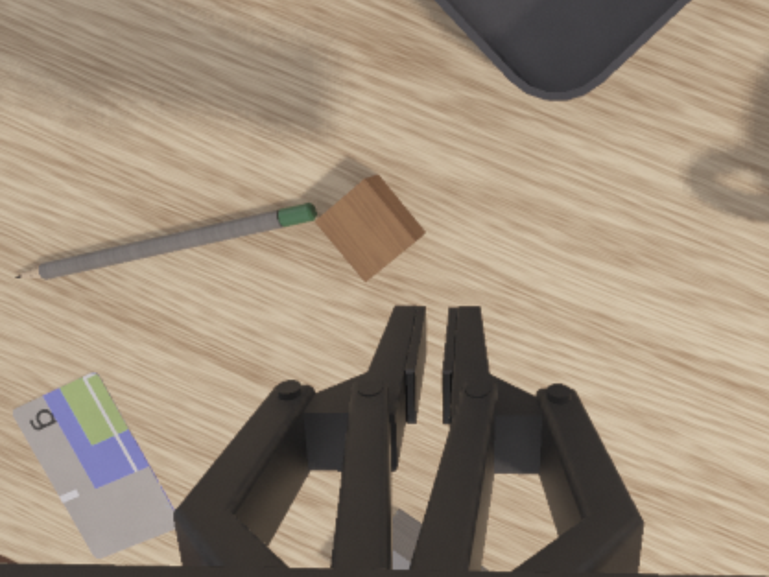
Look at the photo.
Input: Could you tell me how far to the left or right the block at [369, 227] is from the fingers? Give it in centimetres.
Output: 3.3 cm to the left
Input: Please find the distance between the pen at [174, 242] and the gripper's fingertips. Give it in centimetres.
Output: 17.6 cm
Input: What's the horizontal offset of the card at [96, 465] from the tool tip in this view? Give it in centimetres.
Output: 17.5 cm to the left
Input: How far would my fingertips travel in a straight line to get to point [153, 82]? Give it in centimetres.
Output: 19.8 cm
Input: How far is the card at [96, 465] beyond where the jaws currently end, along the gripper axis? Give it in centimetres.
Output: 11.8 cm
